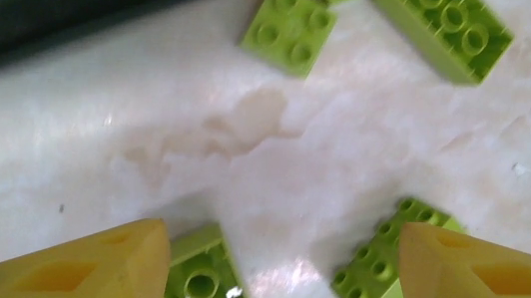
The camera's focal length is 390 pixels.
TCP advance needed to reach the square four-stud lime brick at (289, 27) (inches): 3.6
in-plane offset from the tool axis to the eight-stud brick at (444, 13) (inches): right 2.9, up 1.1
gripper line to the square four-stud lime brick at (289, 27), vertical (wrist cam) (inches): up 1.0
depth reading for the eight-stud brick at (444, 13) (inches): 7.1
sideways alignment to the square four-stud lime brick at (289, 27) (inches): right 0.1
